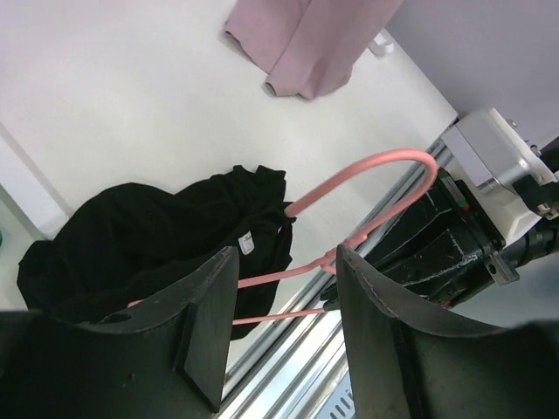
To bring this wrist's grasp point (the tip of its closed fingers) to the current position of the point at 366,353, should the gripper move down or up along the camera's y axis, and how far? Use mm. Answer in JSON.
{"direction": "down", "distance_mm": 20}

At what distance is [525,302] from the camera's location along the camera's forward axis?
0.538m

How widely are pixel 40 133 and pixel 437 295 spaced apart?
17.41 inches

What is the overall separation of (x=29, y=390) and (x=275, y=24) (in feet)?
2.052

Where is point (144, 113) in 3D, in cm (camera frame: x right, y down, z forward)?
(-18.3, -12.7, 44.5)

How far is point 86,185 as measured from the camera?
390 millimetres

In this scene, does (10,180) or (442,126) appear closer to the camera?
(10,180)

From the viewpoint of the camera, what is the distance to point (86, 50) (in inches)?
17.32

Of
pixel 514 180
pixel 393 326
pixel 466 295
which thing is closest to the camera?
pixel 393 326

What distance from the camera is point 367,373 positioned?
0.300 ft

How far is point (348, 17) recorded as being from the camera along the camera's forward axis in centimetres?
50.2

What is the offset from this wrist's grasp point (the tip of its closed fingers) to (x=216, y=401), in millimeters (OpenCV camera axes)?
(-22, 41, -43)

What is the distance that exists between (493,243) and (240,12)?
1.717 ft

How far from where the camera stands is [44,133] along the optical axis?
0.390 metres

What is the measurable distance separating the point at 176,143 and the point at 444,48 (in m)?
0.583

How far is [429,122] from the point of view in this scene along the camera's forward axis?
664 millimetres

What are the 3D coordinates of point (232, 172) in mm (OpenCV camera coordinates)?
(-66, -48, 440)

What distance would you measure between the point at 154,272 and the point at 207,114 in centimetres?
24.7

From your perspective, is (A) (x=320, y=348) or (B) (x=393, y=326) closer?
(B) (x=393, y=326)

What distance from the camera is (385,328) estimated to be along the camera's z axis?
7.3cm

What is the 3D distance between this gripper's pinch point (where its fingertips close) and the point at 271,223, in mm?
256

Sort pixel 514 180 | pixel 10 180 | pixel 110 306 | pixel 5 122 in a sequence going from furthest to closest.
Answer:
pixel 5 122 > pixel 10 180 > pixel 110 306 > pixel 514 180

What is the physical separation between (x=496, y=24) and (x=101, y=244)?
2.406 ft

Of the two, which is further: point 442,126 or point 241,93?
point 442,126

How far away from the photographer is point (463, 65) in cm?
68.8

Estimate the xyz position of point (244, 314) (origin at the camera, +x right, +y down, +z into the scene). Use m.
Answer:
(-0.046, 0.120, 0.392)

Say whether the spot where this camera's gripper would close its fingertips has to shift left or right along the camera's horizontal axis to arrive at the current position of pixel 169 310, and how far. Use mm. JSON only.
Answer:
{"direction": "left", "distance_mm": 27}
